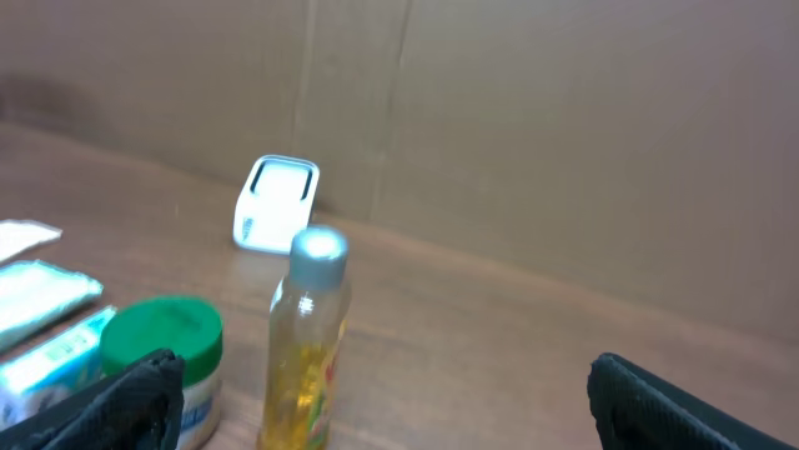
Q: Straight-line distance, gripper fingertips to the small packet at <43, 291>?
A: 37.7 centimeters
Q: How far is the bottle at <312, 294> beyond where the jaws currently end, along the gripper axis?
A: 11.0 centimeters
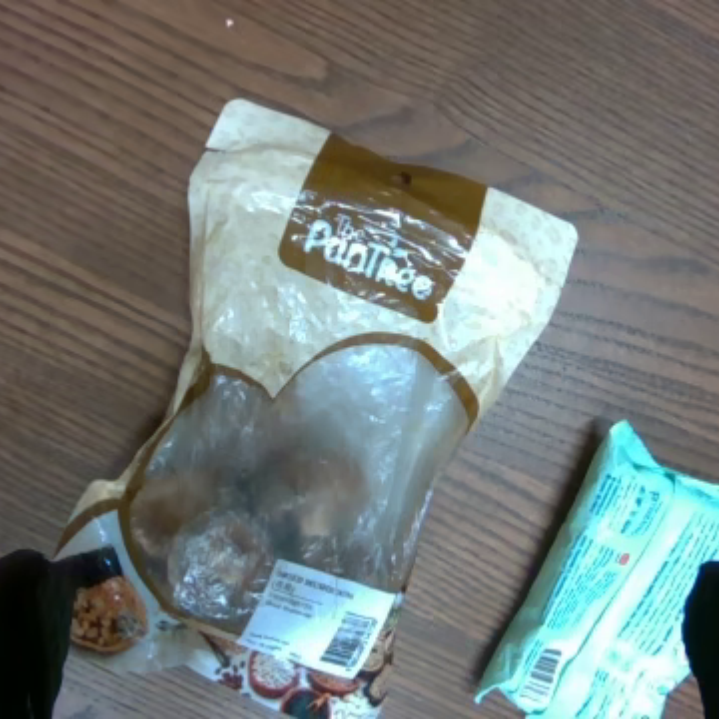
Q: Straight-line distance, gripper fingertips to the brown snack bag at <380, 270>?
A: 17.1 centimeters
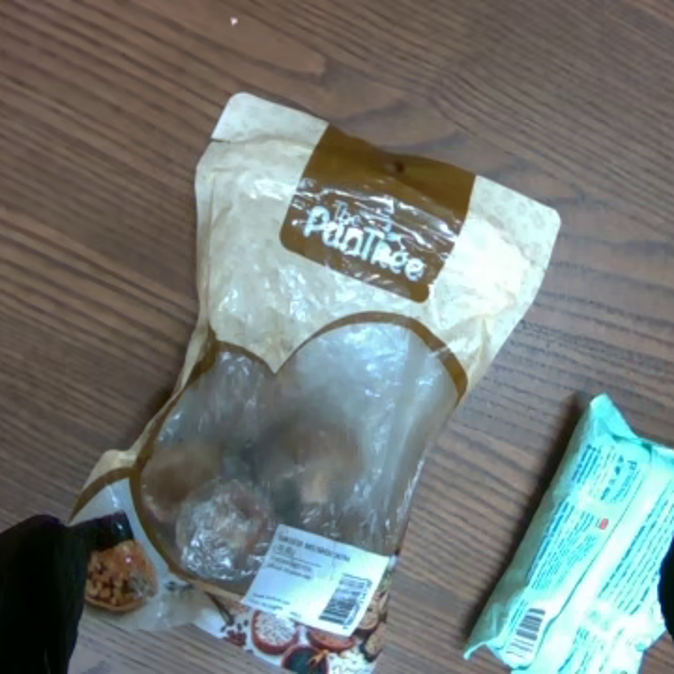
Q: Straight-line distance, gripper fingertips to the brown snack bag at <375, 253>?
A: 17.1 centimeters
